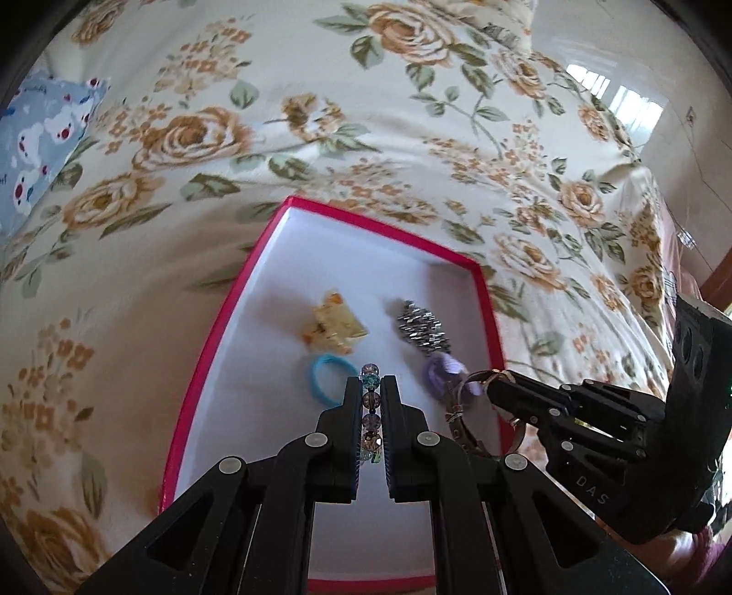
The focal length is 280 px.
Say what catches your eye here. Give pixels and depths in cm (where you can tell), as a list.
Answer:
- silver chain [421,325]
- blue bear-print pillow [37,147]
- yellow clip [336,327]: 18.7 cm
- blue ring [327,378]
- pink-rimmed white box [215,330]: 14.9 cm
- beaded bracelet [372,416]

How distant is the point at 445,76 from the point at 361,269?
1.386 ft

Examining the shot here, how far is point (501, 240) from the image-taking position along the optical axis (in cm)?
37.8

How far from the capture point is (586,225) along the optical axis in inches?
22.25

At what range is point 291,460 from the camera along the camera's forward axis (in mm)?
68

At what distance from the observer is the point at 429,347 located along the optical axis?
0.227 m

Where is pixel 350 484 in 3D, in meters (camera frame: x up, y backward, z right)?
(-0.046, -0.065, -0.005)

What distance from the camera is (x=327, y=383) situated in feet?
0.591

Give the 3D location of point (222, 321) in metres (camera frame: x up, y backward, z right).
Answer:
(-0.004, -0.155, -0.091)

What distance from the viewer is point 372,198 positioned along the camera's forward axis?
1.155 feet

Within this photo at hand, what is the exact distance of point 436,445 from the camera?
74 millimetres

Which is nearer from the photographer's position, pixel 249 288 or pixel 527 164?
pixel 249 288

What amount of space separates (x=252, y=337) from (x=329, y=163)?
30.4 cm

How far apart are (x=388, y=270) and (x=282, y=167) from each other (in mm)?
219

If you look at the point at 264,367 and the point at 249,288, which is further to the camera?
the point at 249,288

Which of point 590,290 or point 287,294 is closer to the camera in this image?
point 287,294

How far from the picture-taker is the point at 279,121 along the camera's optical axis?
13.17 inches

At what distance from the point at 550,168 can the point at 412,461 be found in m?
0.714
